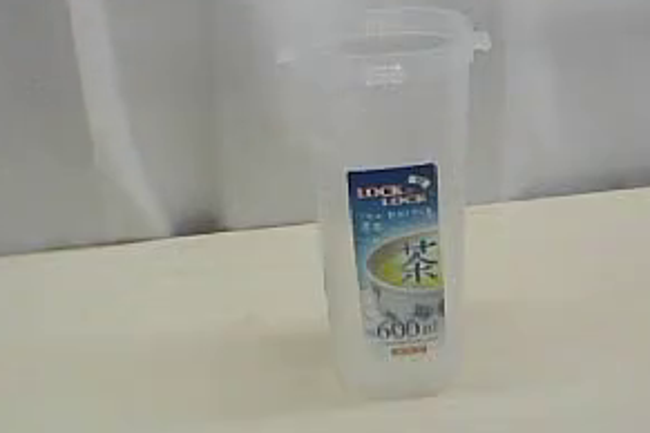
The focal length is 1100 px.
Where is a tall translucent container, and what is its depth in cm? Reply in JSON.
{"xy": [387, 94], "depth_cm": 44.6}
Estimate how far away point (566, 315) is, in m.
0.570
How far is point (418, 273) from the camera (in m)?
0.483
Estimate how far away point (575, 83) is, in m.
0.682
